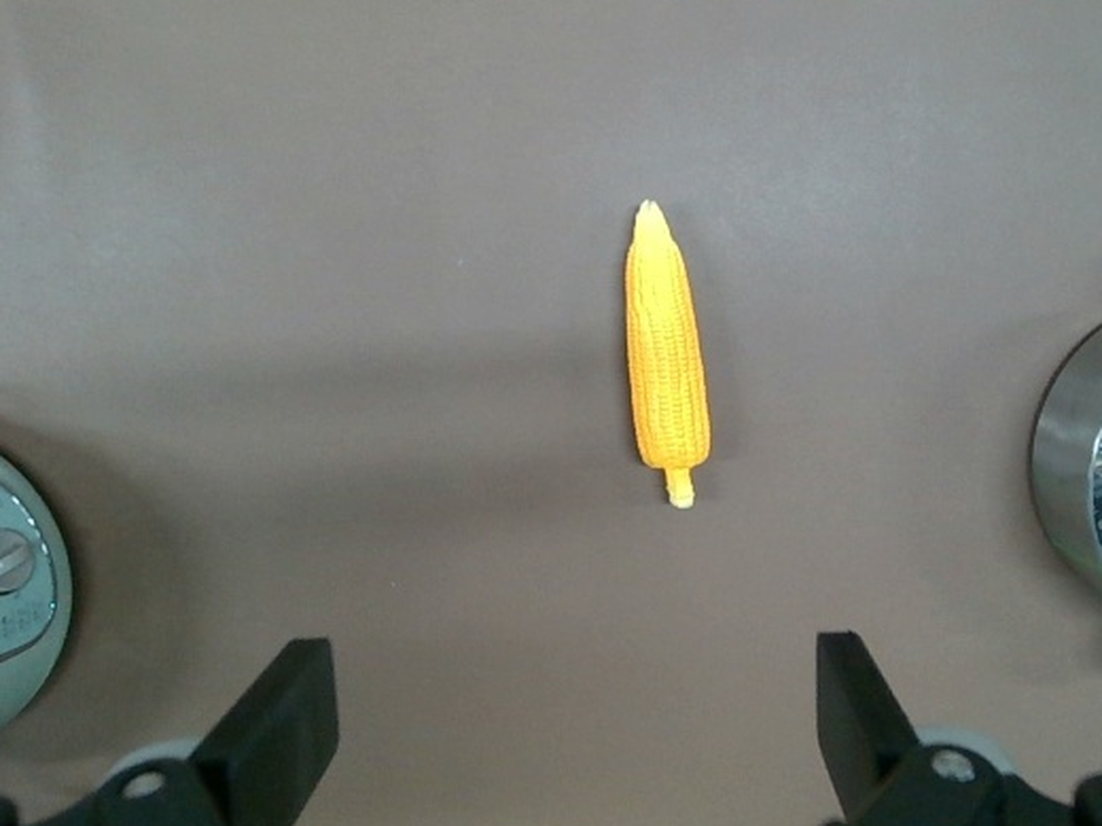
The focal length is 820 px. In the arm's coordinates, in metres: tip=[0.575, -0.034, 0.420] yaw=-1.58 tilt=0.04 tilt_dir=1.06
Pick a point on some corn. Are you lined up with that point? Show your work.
Corn: pixel (666, 356)
Going straight down, the gripper lands at: (629, 377)
Error right in the picture ≈ 0.024 m
Error up in the picture ≈ 0.015 m
Picture right, in the arm's axes = (cos(yaw), sin(yaw)) = (cos(-1.58), sin(-1.58)) = (-0.009, -1.000)
Picture up, in the arm's axes = (-sin(yaw), cos(yaw)) = (1.000, -0.009)
Move = error right · picture right + error up · picture up = 0.024 · (-0.009, -1.000) + 0.015 · (1.000, -0.009) = (0.015, -0.024) m
Goal = tip + move = (0.575, -0.034) + (0.015, -0.024) = (0.590, -0.058) m
Length of the move = √(0.015² + (-0.024)²) = 0.028 m
Lined up (within 0.02 m)? 0.028 ≥ 0.02, so no
